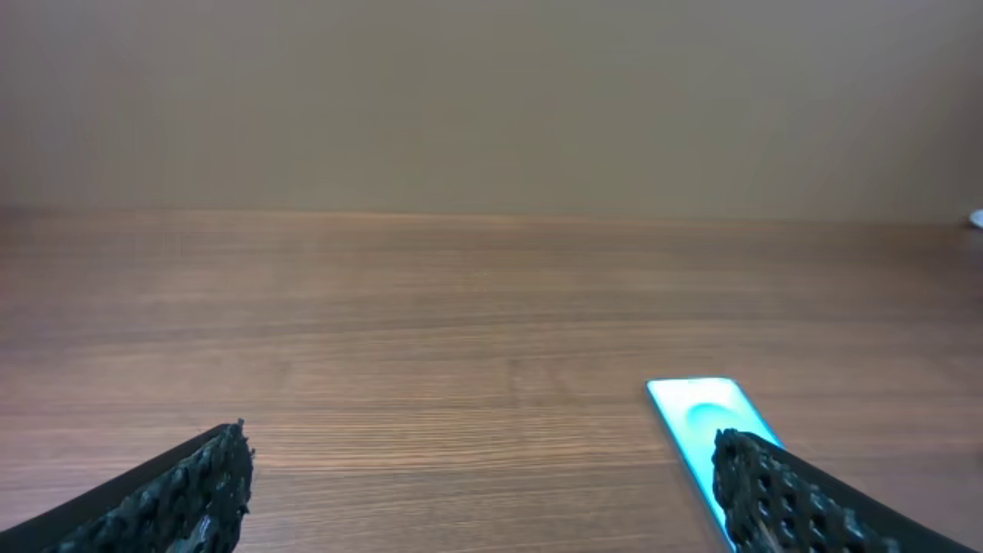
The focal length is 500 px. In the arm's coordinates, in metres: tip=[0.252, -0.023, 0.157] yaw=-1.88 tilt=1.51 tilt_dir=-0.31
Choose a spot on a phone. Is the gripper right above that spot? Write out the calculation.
Phone: at (704, 406)
Where the gripper would land: below the picture
Error right in the picture: about 0.162 m
Error up in the picture: about 0.195 m
Picture right, in the arm's axes = (cos(yaw), sin(yaw)) = (cos(-1.88), sin(-1.88)) = (-0.304, -0.953)
Picture up, in the arm's axes = (-sin(yaw), cos(yaw)) = (0.953, -0.304)
Move = error right * picture right + error up * picture up = 0.162 * (-0.304, -0.953) + 0.195 * (0.953, -0.304) = (0.137, -0.214) m
Target = tip + move = (0.252, -0.023) + (0.137, -0.214) = (0.389, -0.237) m
Distance to move = sqrt(0.137^2 + (-0.214)^2) = 0.254 m
Lined up (within 0.02 m)? 0.254 >= 0.02, so no
